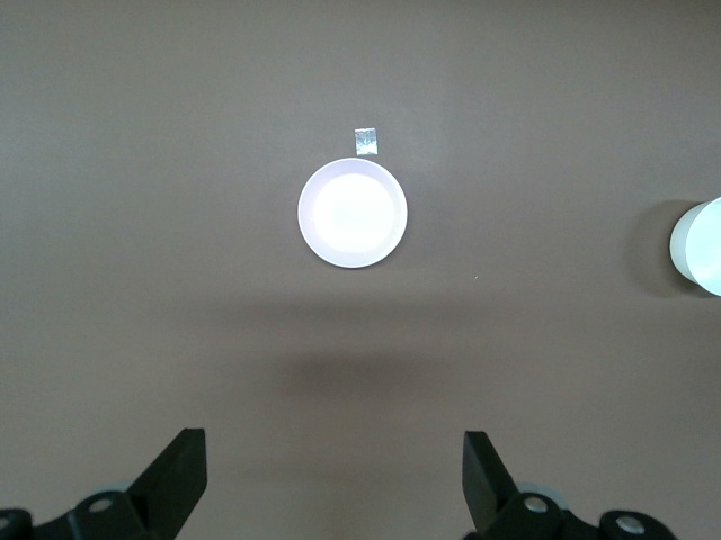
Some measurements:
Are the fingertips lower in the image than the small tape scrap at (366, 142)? Yes.
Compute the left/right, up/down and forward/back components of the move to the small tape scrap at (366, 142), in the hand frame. Shift 1.3 centimetres to the right, 18.5 centimetres up and 35.9 centimetres forward.
